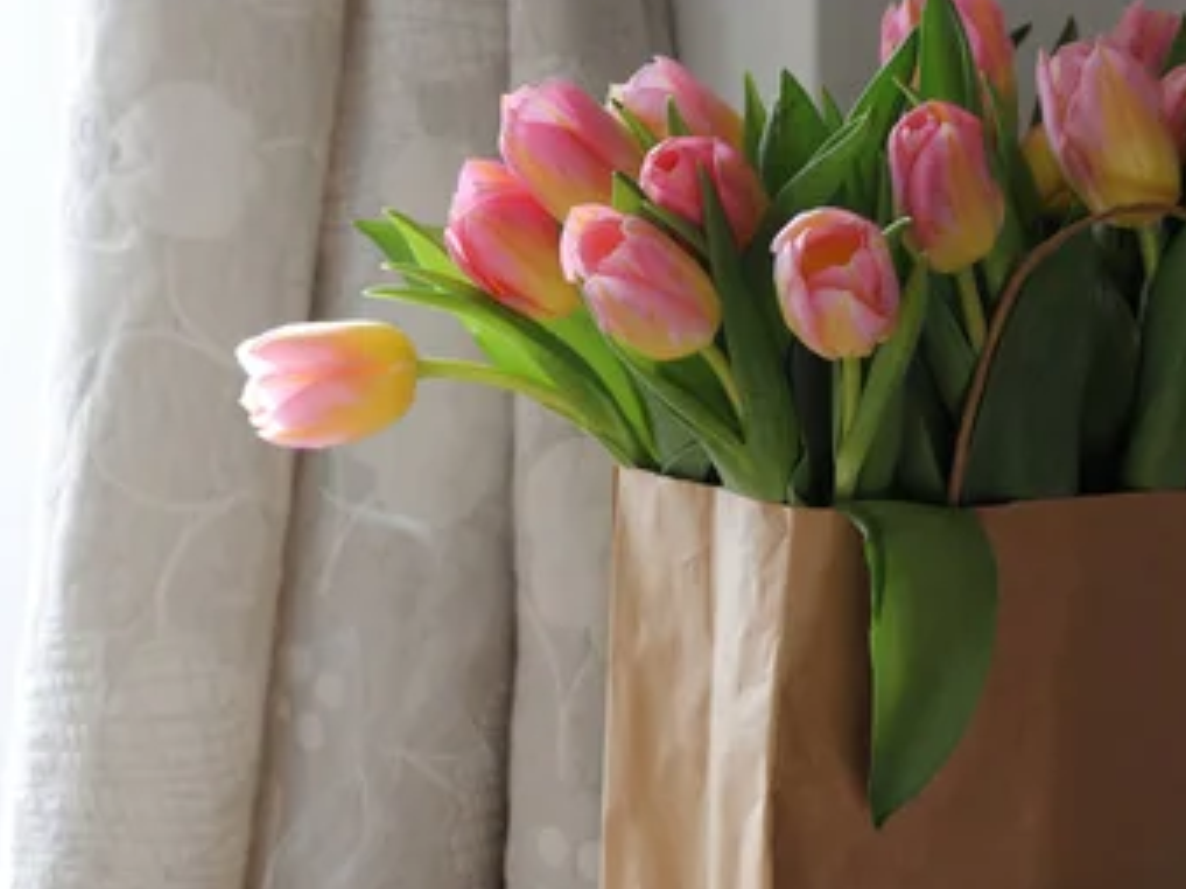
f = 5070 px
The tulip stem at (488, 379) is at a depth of 1.7 m.
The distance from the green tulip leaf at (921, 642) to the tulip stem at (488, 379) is 0.2 m.
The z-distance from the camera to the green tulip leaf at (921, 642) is 1.6 m.
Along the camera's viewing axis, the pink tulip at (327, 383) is 1.7 m out.
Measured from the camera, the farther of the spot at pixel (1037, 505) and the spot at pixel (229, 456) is the spot at pixel (229, 456).
